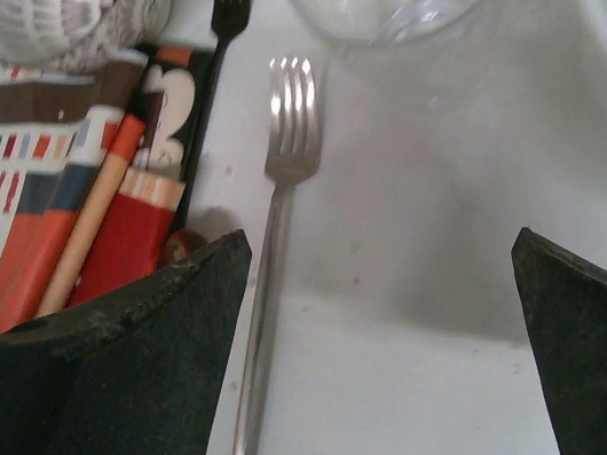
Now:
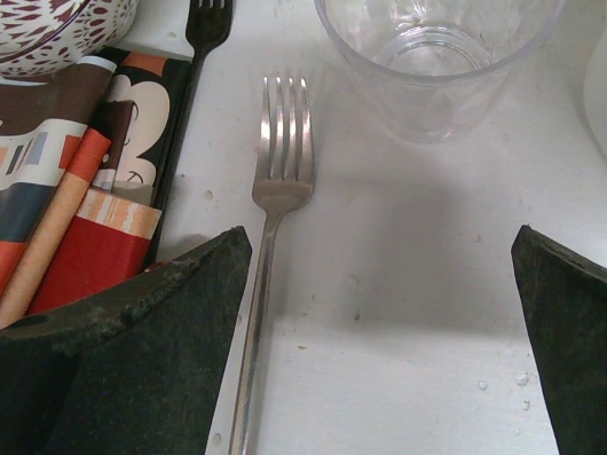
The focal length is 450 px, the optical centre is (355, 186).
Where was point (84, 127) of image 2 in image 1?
[121, 114]
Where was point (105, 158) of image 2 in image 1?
[141, 140]
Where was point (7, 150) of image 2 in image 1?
[66, 137]
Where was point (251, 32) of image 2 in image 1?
[267, 20]
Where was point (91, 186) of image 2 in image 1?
[130, 164]
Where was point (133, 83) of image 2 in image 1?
[164, 73]
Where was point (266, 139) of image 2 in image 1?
[276, 118]
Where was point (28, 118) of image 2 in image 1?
[79, 109]
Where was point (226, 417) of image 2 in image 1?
[240, 367]
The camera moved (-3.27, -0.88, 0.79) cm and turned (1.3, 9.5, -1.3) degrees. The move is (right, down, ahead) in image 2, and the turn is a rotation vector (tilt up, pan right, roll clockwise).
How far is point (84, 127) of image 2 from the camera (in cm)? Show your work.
Same point in image 1: (121, 114)
Lens distortion: small
Without the rotation = (121, 114) rotated by (-1.3, -9.5, 1.3) degrees = (19, 110)
Shift in x = 19 − 84 = -65 px
Pixels from centre = 19 − 355 = -336 px
Depth = (focal length × move right − pixels from centre × move ahead) / shift = (450 × (-3.27) − (-336) × 0.79) / (-65) = (-1471.5 − (-265.44)) / (-65) = -1206.06 / (-65) = 18.6 cm
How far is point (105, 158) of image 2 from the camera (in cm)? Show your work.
Same point in image 1: (141, 140)
Lens distortion: small
Without the rotation = (141, 140) rotated by (-1.3, -9.5, 1.3) degrees = (42, 140)
Shift in x = 42 − 105 = -63 px
Pixels from centre = 42 − 355 = -313 px
Depth = (focal length × move right − pixels from centre × move ahead) / shift = (450 × (-3.27) − (-313) × 0.79) / (-63) = (-1471.5 − (-247.27)) / (-63) = -1224.23 / (-63) = 19.4 cm
